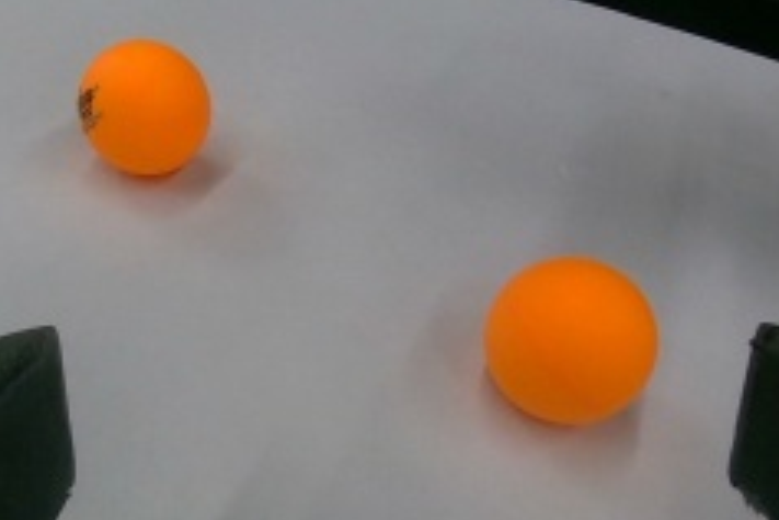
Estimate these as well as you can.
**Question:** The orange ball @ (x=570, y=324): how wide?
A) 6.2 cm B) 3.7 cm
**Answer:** B) 3.7 cm

